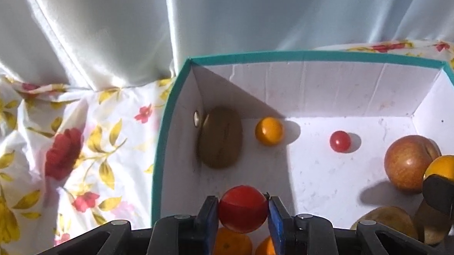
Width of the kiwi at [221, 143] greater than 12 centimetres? no
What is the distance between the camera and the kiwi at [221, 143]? 30.5 centimetres
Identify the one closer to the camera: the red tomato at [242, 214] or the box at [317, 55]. the red tomato
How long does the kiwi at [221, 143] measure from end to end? 7.3 centimetres
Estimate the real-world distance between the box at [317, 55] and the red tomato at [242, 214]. 19.8 centimetres
